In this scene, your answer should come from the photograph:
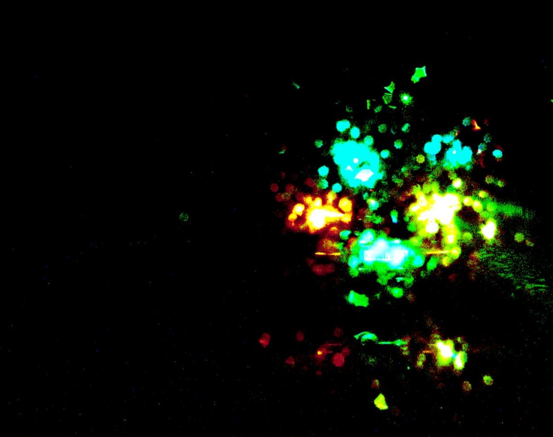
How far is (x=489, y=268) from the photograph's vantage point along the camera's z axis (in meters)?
6.24

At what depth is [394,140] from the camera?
47163 mm

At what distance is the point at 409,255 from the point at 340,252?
748 mm

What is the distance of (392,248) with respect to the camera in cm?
481

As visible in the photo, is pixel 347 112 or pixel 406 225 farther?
pixel 347 112

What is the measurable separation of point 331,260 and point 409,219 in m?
0.98

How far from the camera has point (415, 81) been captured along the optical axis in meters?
47.2

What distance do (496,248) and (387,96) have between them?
42865 mm

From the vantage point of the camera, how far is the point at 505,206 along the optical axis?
36.7 ft

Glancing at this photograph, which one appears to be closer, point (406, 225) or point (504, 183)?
point (406, 225)

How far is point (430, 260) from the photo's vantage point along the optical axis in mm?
4741

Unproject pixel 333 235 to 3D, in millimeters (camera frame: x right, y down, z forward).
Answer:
(646, 197, 5031)

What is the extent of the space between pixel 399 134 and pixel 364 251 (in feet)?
146

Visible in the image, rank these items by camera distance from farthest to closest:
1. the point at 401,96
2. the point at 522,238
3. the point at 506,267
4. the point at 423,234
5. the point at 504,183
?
1. the point at 401,96
2. the point at 504,183
3. the point at 522,238
4. the point at 506,267
5. the point at 423,234

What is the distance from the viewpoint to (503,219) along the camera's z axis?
1116 centimetres

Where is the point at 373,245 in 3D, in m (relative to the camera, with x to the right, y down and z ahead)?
(1.07, 0.30, 4.90)

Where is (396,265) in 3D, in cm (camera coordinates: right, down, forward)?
(130, 51, 480)

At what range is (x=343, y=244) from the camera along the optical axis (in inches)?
196

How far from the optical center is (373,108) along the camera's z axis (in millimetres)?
47892

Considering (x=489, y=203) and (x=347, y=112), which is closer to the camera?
(x=489, y=203)

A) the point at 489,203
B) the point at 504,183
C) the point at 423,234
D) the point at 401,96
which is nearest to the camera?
the point at 423,234

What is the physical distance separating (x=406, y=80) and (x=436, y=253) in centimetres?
4784

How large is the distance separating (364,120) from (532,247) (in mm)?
42873
